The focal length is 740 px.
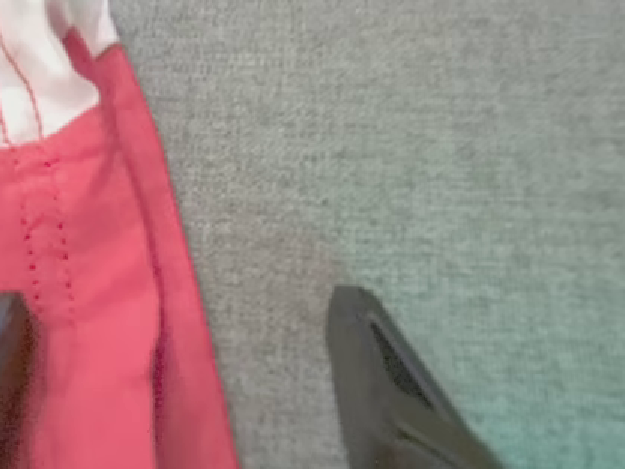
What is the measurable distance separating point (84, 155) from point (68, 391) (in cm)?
3.6

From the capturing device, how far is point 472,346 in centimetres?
9.9

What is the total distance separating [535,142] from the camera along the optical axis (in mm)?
117

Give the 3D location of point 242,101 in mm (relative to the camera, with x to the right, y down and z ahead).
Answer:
(-11, -22, 121)

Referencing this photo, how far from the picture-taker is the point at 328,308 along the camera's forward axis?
10.1cm

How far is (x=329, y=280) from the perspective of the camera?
10.3 centimetres

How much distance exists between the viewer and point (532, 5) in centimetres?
13.3

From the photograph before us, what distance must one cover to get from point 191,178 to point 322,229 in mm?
22

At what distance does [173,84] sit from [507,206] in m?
0.055

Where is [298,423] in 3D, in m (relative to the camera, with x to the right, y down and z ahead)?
(-0.002, 0.023, 0.093)

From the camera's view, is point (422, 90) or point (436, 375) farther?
point (422, 90)

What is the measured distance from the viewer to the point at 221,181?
0.366 feet

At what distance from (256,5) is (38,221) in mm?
58

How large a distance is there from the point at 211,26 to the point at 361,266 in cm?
5.5

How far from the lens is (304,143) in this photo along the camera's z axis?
11.6 cm

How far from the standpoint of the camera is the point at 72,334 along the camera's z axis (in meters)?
0.096

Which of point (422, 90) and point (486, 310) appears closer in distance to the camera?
point (486, 310)

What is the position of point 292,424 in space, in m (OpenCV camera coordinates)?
(-0.003, 0.024, 0.093)

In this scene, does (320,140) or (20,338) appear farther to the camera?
(320,140)

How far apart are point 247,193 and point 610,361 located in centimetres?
5.2

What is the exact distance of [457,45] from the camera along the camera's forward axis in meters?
0.128
